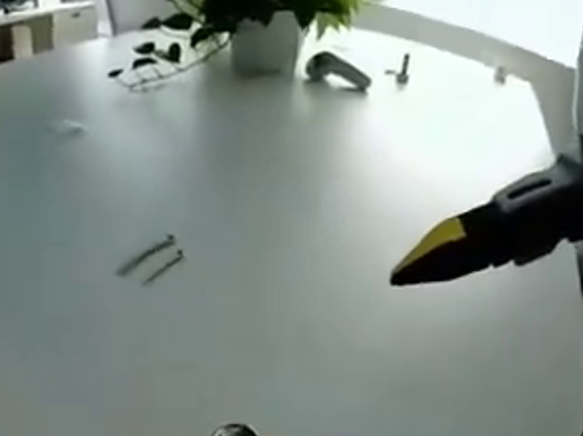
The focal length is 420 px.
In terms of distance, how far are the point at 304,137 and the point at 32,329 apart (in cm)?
38.4

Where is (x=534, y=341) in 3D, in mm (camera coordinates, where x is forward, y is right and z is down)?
(266, 185, 85)

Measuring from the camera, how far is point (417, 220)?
0.379 metres

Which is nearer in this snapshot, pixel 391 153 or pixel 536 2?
pixel 391 153

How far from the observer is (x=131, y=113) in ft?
1.721

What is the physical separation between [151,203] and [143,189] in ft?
0.085

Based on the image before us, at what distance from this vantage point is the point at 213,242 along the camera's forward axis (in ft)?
1.007

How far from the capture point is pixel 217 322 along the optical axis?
0.796ft

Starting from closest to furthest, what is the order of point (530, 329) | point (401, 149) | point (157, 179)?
point (530, 329) → point (157, 179) → point (401, 149)

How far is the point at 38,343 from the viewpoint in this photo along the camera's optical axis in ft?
0.661

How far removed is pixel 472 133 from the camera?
66.4 cm

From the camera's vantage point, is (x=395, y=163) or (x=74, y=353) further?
(x=395, y=163)

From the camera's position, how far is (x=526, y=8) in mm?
1764

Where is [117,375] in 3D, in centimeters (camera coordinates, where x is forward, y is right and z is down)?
(19.7, -9.0, 8.3)

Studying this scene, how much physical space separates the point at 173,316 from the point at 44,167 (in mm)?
254

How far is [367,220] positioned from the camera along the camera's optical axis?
36.5 cm

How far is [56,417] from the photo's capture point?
16.7 cm

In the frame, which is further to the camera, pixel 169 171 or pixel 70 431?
pixel 169 171

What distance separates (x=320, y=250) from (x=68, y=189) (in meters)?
0.233

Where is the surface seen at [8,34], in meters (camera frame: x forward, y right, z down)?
(2.664, -2.253, -1.616)

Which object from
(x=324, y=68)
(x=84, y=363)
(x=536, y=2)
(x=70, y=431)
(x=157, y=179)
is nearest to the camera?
(x=70, y=431)

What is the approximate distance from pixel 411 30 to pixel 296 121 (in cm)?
195.1

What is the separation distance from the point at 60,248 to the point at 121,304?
0.080 m
